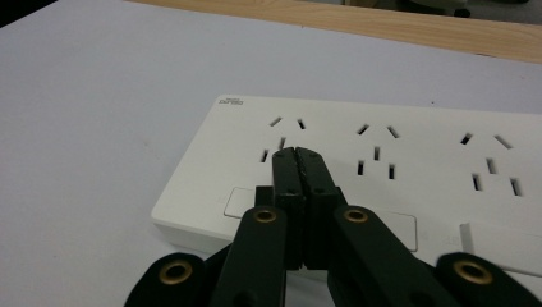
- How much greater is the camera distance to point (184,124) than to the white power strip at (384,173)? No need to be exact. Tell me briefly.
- 8 centimeters more distance.
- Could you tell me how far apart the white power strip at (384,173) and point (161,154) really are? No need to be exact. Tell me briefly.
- Roughly 13 centimeters.
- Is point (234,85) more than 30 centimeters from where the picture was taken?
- No
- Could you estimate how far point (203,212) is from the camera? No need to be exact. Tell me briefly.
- 12 centimeters, roughly.
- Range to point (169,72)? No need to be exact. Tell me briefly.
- Estimated at 24 centimeters.
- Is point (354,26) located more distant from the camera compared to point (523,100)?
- Yes
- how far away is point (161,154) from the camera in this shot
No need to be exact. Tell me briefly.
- Estimated at 18 centimeters.
